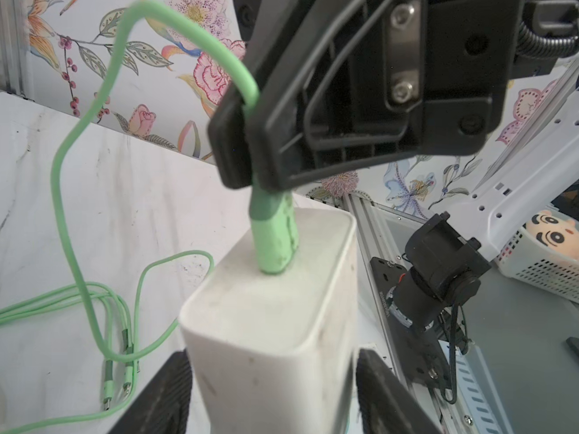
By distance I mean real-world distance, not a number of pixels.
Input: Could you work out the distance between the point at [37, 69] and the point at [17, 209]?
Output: Around 39 cm.
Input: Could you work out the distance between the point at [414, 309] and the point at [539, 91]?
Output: Around 52 cm.
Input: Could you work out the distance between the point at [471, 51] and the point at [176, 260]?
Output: Around 37 cm.
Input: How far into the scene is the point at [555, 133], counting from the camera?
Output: The depth is 33 cm.
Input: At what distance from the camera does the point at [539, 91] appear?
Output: 61 cm or so.
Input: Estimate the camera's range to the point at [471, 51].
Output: 9 cm or so.
